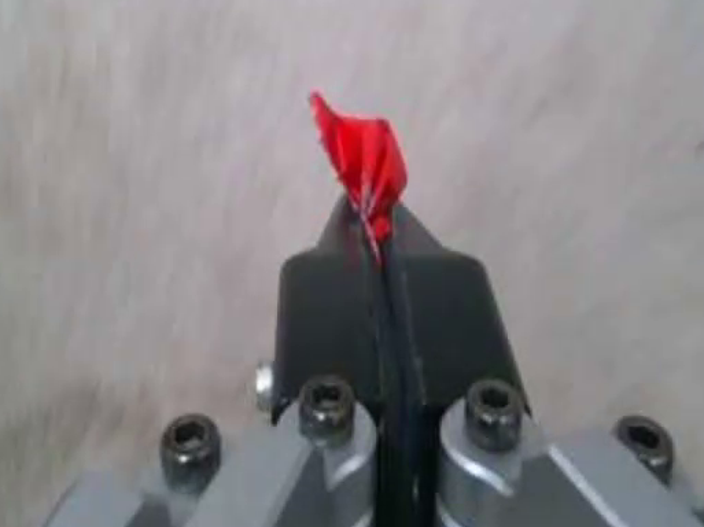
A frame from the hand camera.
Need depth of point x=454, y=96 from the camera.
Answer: Around 9.7 inches
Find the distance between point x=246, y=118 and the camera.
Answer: Around 10.0 inches
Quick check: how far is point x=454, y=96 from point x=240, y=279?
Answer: Around 3.6 inches
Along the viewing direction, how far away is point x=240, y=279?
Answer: Around 9.4 inches
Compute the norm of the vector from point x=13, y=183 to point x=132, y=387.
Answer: Around 3.1 inches
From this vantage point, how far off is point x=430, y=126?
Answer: Around 9.6 inches
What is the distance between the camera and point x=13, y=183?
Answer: Around 9.7 inches
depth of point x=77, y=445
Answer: Around 8.7 inches
